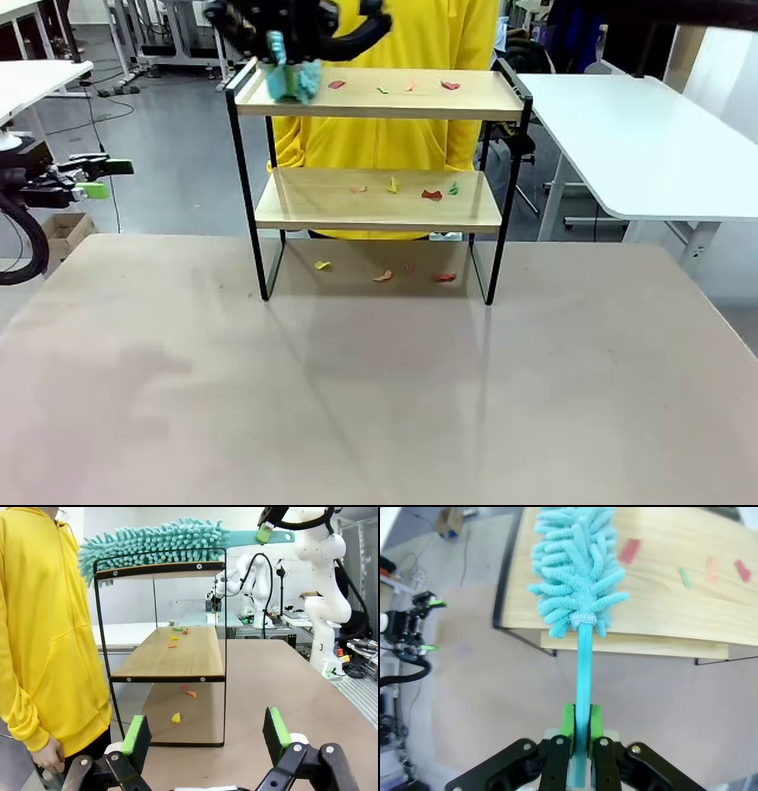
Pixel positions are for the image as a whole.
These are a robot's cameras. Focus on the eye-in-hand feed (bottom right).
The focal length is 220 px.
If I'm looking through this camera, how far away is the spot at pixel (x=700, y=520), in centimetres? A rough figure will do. Approximately 20 centimetres.
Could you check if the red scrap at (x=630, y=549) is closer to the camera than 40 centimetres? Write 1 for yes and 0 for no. 1
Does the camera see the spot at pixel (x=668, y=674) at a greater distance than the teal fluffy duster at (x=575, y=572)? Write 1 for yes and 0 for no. 1
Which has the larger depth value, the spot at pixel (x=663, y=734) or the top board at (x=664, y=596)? It's the spot at pixel (x=663, y=734).
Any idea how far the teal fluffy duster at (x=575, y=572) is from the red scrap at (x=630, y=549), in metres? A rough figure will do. That's roughly 0.13 metres.
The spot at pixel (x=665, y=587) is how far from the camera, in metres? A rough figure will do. 0.21 metres or so.
